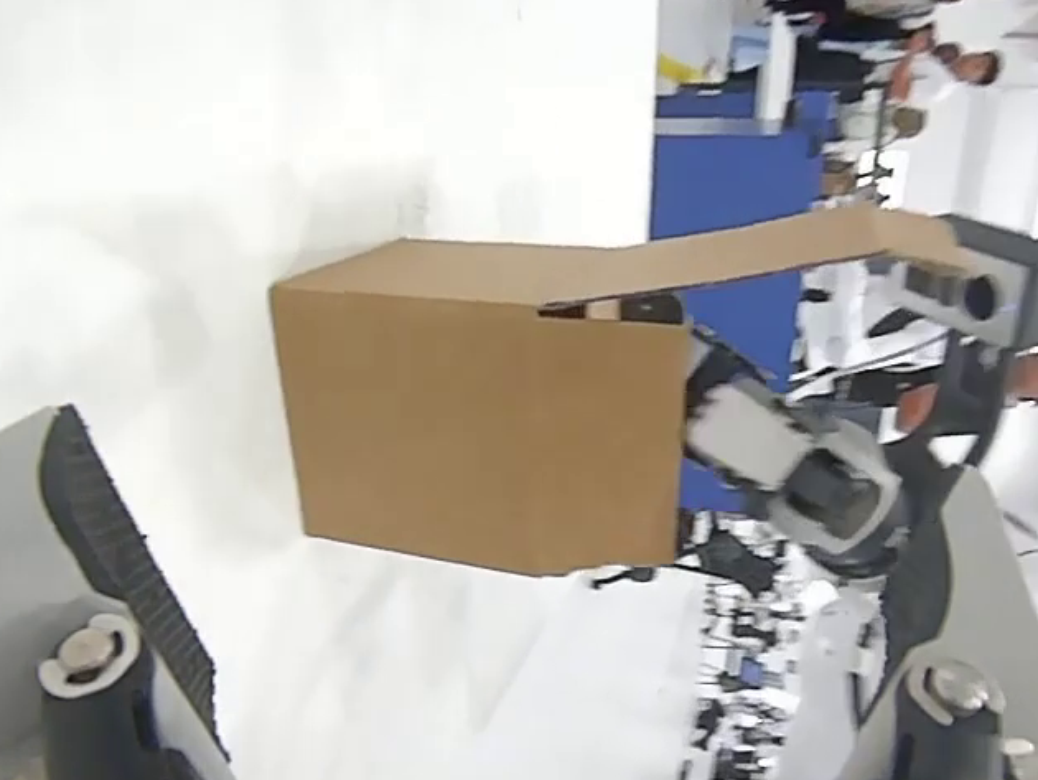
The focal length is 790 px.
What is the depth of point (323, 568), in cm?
26.4
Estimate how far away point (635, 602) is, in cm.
431.3
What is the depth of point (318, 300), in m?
0.216
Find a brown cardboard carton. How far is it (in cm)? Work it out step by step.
Location: (457, 421)
Edges: (612, 250), (636, 564)
Apparent size = sqrt((636 - 612)^2 + (564 - 250)^2) = 315 px
True size: about 9.0 cm
Depth = focal length * true size / apparent size = 790 * 9.0 / 315 = 22.6 cm
